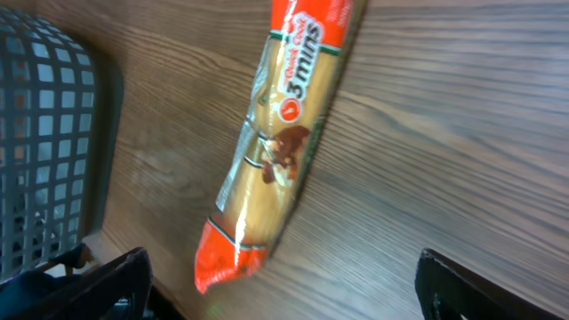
Which is further off, pixel (x=193, y=222) or pixel (x=318, y=212)?
pixel (x=193, y=222)

Which is further off, pixel (x=415, y=212) or pixel (x=132, y=199)?
pixel (x=132, y=199)

Which is further off, pixel (x=356, y=179) or pixel (x=32, y=230)?
pixel (x=32, y=230)

What is the true 3D distance from pixel (x=193, y=222) to pixel (x=356, y=179)? [centimeters]
22.6

Let me check the distance from pixel (x=32, y=230) to pixel (x=132, y=199). [centimeters]
13.4

Report the depth value at pixel (x=387, y=129). [centimeters]
22.8

